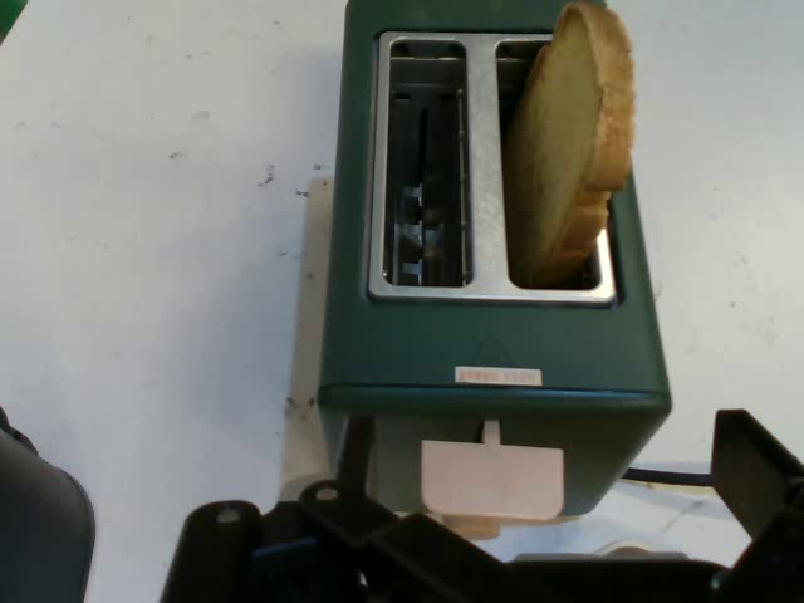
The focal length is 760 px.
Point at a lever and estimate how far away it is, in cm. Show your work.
Pixel: (490, 480)
Edges: (421, 471), (563, 471)
Span in pixels = 563 − 421 = 142 px
Physical span ≈ 5.0 cm
Distance = focal length × physical span / span in pixels = 760 × 5.0 / 142 = 26.8 cm
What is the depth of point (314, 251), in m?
0.50
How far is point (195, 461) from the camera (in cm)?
42.7
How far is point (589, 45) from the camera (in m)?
0.28
